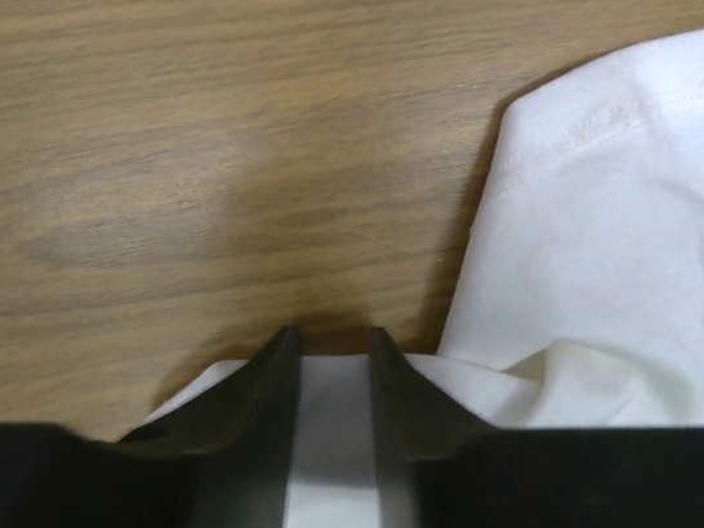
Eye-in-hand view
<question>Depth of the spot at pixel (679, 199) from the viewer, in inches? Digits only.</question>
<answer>5.4</answer>
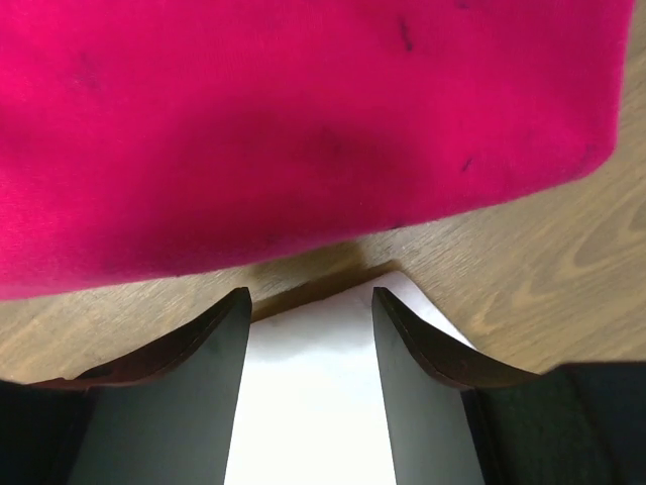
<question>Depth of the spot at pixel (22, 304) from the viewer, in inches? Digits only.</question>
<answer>6.4</answer>
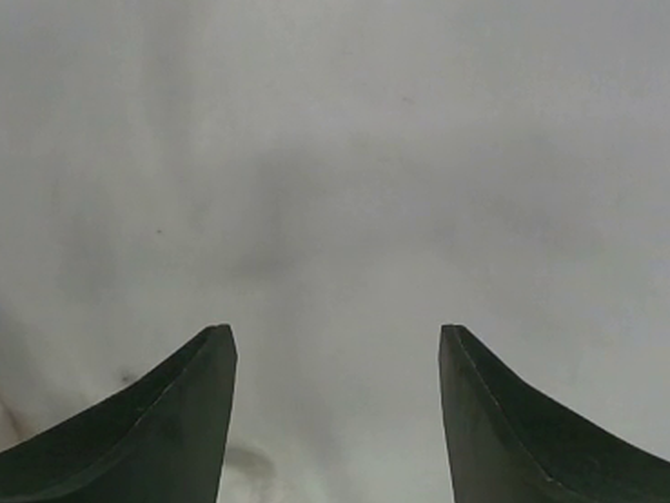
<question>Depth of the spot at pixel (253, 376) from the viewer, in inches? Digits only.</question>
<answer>8.8</answer>
